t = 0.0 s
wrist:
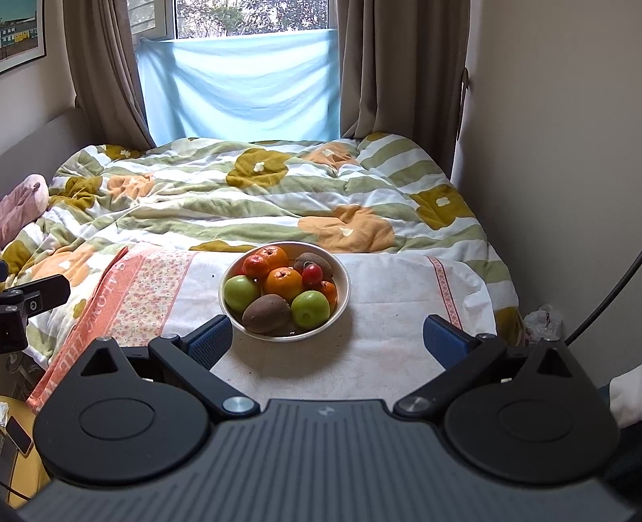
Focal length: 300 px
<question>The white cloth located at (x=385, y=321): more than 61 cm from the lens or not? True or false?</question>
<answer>false</answer>
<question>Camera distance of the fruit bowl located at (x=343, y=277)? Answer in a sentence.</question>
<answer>From where the picture was taken, the fruit bowl located at (x=343, y=277) is about 46 cm away.</answer>
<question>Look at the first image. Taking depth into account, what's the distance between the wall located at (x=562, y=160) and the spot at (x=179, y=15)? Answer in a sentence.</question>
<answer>The spot at (x=179, y=15) lies at a distance from the wall located at (x=562, y=160) of about 188 cm.</answer>
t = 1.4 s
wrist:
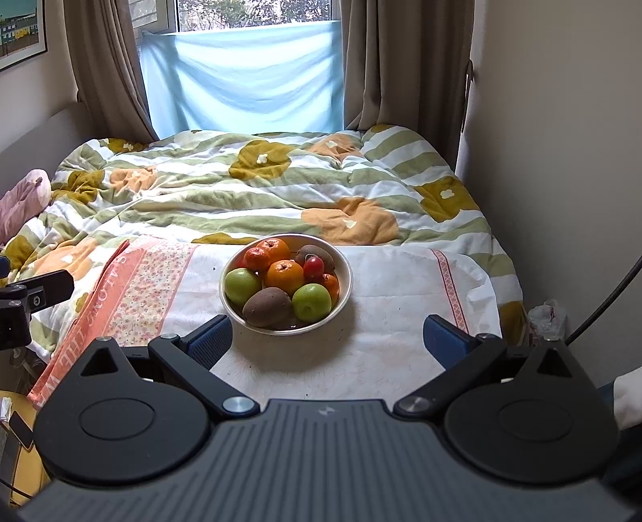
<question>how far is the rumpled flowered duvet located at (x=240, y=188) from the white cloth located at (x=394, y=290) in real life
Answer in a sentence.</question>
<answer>The distance separating the white cloth located at (x=394, y=290) and the rumpled flowered duvet located at (x=240, y=188) is roughly 71 cm.</answer>
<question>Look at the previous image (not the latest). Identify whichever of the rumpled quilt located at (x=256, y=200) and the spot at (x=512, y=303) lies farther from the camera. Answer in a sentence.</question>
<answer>Between the spot at (x=512, y=303) and the rumpled quilt located at (x=256, y=200), the one that lies farther from the camera is the rumpled quilt located at (x=256, y=200).</answer>
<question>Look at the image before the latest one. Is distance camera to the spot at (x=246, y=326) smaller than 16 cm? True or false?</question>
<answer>false</answer>
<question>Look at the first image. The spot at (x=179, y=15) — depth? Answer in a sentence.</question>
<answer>From the lens, the spot at (x=179, y=15) is about 113 cm away.</answer>
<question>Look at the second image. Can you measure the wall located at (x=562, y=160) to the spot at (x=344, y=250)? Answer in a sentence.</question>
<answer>distance from the wall located at (x=562, y=160) to the spot at (x=344, y=250) is roughly 74 cm</answer>
